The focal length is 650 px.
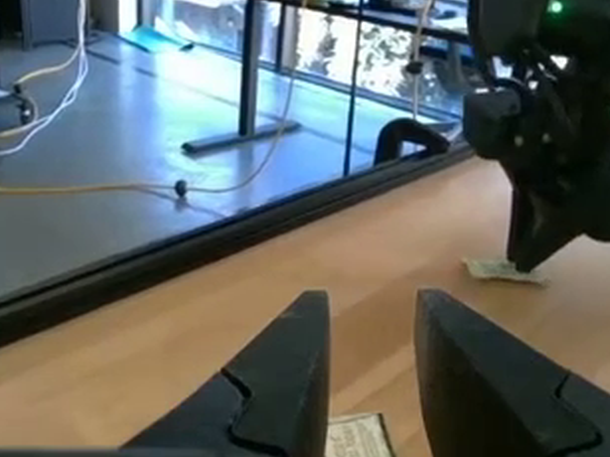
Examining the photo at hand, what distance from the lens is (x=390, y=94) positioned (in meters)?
3.557

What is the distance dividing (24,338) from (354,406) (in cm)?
18.8

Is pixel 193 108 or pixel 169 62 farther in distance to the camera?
pixel 169 62

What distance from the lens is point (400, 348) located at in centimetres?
39.6

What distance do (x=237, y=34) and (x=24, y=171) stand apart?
7.344ft

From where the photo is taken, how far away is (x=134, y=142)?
9.988ft

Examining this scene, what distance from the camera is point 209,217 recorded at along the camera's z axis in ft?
7.845

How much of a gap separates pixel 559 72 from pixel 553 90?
0.042ft

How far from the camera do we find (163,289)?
42.5cm

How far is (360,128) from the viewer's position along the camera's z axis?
3.395m

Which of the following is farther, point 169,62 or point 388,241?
point 169,62

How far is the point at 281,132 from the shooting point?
10.959 feet

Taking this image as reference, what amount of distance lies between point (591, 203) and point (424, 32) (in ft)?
5.724

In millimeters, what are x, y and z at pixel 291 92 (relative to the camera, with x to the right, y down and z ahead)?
(-86, -831, 3891)

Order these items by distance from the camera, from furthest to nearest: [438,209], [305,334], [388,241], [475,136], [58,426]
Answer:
[438,209], [388,241], [475,136], [58,426], [305,334]

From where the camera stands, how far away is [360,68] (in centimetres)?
363.9

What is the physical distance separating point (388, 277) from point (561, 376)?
401mm

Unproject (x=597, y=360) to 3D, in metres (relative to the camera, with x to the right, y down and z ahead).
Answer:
(0.183, 0.083, 0.407)

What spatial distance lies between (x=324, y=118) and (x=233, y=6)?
4.426 ft

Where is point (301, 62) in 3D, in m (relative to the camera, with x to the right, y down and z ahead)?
(-0.027, -1.058, 4.060)

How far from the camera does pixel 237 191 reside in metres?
2.630

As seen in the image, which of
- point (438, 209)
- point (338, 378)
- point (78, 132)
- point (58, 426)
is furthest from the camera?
point (78, 132)
